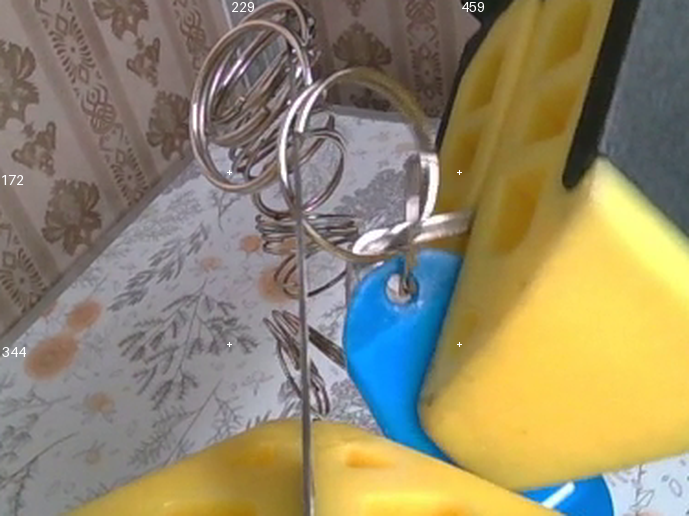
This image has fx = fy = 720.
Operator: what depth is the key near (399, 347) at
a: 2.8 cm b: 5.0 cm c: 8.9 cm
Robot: c
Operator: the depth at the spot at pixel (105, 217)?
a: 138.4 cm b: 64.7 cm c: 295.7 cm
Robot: b
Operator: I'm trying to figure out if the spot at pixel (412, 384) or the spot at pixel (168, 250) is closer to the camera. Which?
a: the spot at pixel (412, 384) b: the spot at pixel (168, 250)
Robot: a
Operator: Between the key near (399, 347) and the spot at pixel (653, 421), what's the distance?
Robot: 2.8 cm.
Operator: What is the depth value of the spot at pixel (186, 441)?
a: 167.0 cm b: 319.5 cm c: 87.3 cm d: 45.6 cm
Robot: d
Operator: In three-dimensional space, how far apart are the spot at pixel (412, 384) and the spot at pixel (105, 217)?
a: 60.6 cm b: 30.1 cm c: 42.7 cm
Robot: a
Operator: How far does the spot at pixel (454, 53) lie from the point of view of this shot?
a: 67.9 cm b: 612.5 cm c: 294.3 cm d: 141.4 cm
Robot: a
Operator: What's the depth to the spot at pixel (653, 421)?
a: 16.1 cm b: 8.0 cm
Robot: b
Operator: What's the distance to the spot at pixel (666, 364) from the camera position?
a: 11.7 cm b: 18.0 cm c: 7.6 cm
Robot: c
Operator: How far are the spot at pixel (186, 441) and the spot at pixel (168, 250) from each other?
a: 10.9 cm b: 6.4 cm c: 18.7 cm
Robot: c
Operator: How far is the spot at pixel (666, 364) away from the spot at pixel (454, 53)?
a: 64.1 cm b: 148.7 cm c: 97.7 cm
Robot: a
